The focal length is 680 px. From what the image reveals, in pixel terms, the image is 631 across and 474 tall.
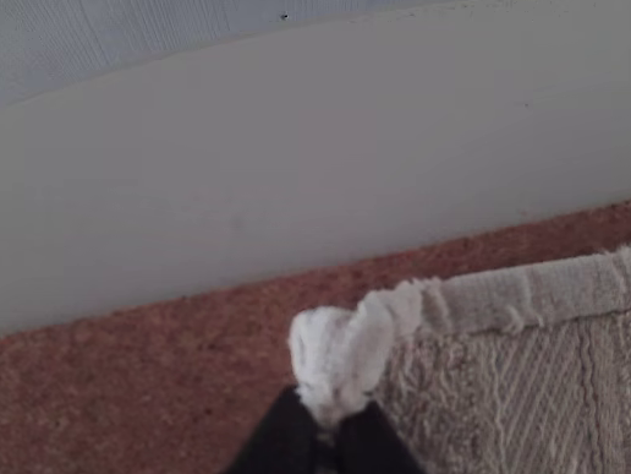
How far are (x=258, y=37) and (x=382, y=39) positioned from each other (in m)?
0.02

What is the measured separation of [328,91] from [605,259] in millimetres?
59

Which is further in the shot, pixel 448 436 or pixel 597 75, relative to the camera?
pixel 597 75

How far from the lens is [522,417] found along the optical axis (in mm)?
100

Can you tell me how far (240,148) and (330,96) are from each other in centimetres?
1.9

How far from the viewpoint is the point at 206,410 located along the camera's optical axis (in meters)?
0.11

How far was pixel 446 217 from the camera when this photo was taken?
0.12m

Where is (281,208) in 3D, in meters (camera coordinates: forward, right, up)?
(0.117, -0.006, 0.005)

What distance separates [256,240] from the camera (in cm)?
11.5

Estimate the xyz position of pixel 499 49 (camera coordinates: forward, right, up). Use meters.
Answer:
(0.124, 0.036, 0.037)

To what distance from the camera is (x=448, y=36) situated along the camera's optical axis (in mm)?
125

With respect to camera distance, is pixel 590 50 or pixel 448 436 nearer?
pixel 448 436

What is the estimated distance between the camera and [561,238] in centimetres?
11.3

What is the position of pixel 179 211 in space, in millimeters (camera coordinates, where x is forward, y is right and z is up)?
(117, -24, 5)

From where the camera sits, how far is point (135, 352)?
0.11 m

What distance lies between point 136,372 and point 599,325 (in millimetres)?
78

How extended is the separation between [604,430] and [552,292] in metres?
0.03

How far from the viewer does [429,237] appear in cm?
11.6

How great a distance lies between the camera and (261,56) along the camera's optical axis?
124 mm

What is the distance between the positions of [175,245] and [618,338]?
0.08 metres
